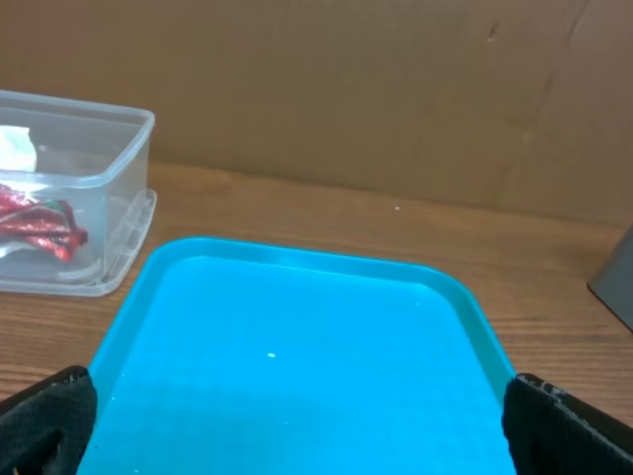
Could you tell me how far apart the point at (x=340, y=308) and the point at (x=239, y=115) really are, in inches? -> Straight line: 12.5 inches.
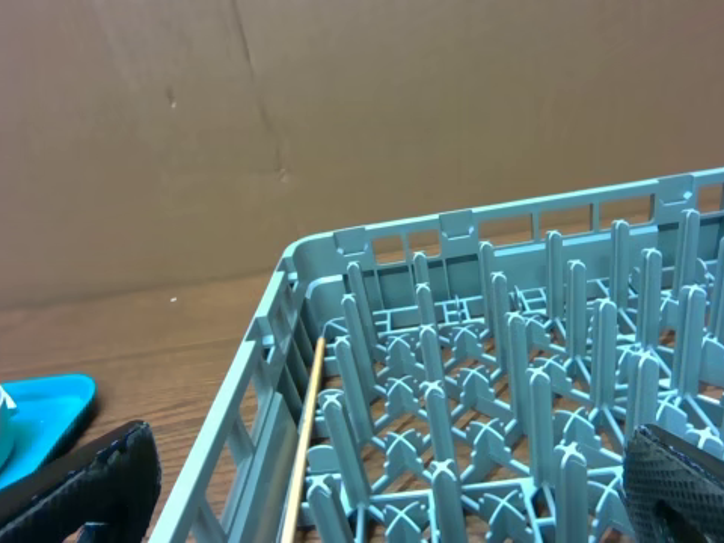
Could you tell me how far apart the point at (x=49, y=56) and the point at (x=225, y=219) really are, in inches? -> Straight line: 10.1 inches.
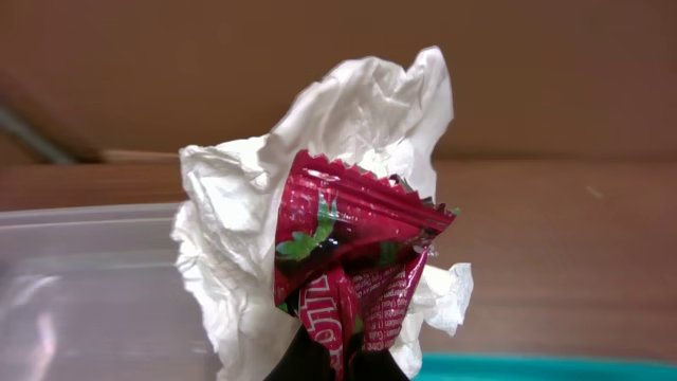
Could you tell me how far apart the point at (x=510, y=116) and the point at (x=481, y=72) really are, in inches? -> Straight line: 2.6 inches.
